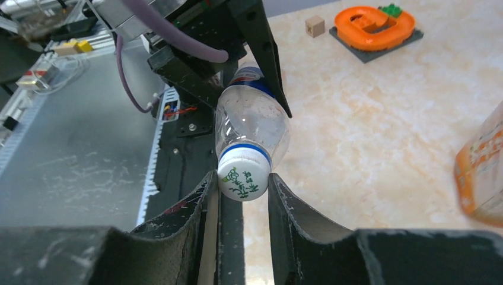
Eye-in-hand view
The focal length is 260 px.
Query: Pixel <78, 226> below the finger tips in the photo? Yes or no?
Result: yes
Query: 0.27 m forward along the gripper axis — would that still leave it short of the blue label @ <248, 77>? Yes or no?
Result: no
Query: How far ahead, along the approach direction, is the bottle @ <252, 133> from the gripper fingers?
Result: roughly 0.037 m
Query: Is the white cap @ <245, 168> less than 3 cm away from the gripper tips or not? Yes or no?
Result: yes
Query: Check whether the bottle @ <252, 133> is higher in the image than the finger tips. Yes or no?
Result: yes
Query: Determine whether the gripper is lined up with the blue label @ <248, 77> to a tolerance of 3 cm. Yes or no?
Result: yes
